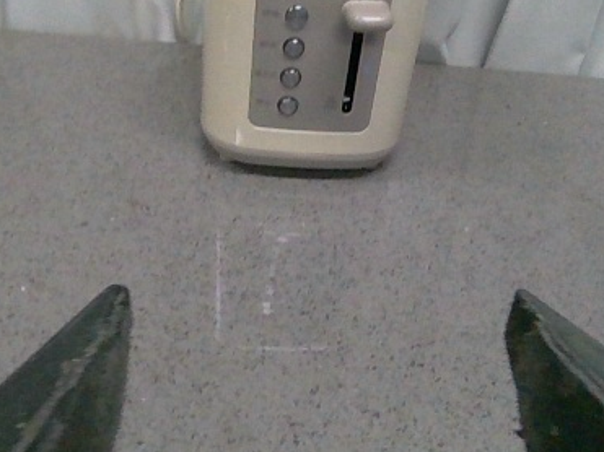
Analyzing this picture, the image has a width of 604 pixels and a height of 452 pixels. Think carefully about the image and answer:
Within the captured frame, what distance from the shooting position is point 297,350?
350mm

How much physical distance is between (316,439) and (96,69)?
17.72 inches

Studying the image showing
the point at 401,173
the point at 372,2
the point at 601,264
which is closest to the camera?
the point at 372,2

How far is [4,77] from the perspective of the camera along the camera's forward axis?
0.585m

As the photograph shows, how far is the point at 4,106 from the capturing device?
538 millimetres

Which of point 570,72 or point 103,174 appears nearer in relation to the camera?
point 103,174

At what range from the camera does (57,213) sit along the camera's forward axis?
423 millimetres

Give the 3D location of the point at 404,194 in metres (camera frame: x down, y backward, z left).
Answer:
(-0.024, -0.487, -0.075)

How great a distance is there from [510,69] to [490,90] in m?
0.067

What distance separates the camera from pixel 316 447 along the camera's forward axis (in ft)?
0.997

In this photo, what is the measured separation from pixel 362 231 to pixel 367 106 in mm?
86

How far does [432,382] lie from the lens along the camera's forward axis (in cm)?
34.4

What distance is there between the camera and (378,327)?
1.218ft

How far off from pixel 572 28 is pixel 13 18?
0.592 meters

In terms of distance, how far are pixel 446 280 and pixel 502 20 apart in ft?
1.266

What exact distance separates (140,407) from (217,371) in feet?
0.140

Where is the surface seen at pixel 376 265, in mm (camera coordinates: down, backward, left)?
(25, -416, -46)

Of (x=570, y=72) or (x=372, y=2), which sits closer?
(x=372, y=2)

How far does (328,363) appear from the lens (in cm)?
34.6

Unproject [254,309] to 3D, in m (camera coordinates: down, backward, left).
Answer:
(0.047, -0.372, 0.027)

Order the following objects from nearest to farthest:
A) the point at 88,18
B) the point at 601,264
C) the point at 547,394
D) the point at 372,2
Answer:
1. the point at 547,394
2. the point at 372,2
3. the point at 601,264
4. the point at 88,18

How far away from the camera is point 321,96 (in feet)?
1.444

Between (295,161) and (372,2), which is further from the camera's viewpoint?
(295,161)
